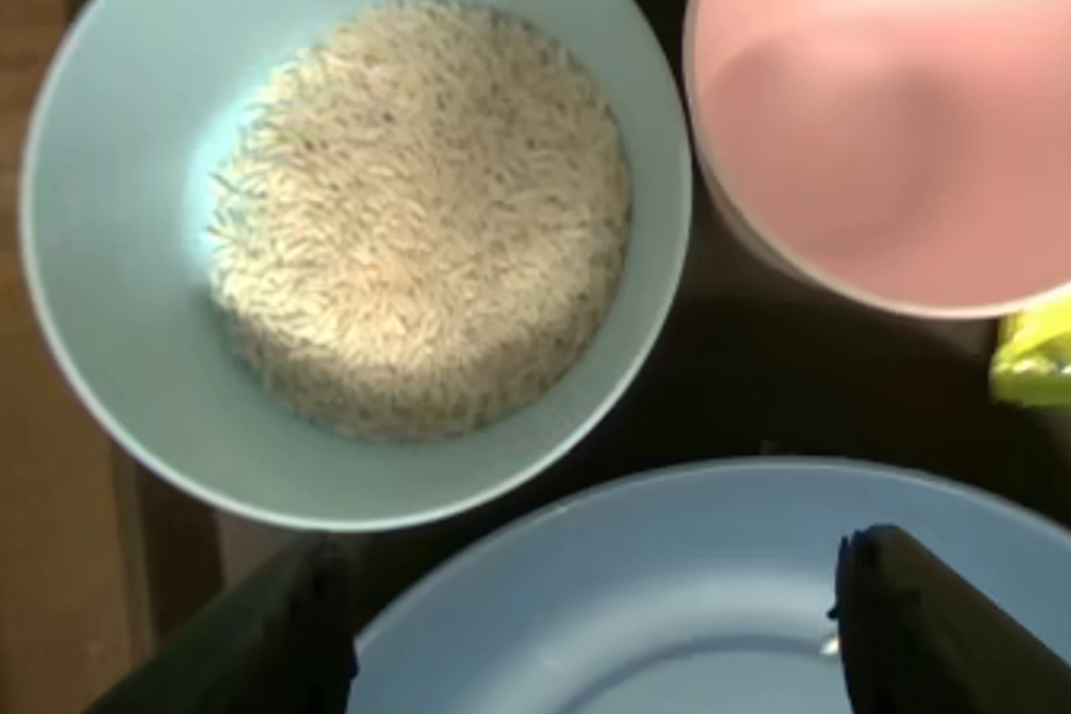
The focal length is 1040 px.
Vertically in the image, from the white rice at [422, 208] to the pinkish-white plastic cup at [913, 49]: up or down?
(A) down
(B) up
B
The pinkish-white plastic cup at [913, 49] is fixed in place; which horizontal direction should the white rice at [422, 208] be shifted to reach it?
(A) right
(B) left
A
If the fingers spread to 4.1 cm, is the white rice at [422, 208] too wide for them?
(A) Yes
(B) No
A
